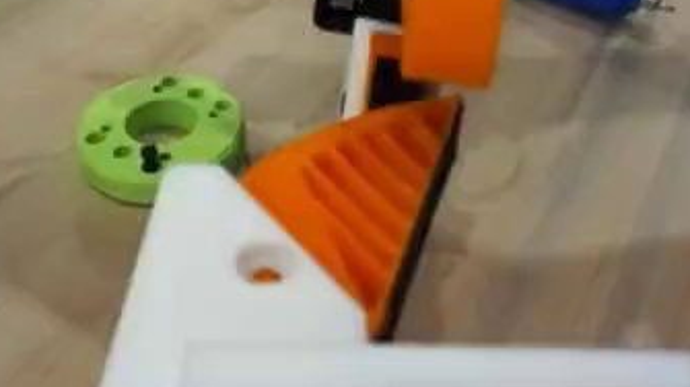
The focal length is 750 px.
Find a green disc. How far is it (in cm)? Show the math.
Position in the image: (165, 120)
Endpoints: (83, 166), (238, 103)
Span in pixels = sqrt((238 - 83)^2 + (166 - 103)^2) = 167 px
Actual span ≈ 8.7 cm
Depth = focal length * actual span / span in pixels = 750 * 8.7 / 167 = 39.1 cm
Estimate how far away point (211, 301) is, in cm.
10.3
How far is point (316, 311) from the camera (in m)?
0.102
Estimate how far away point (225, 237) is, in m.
0.113
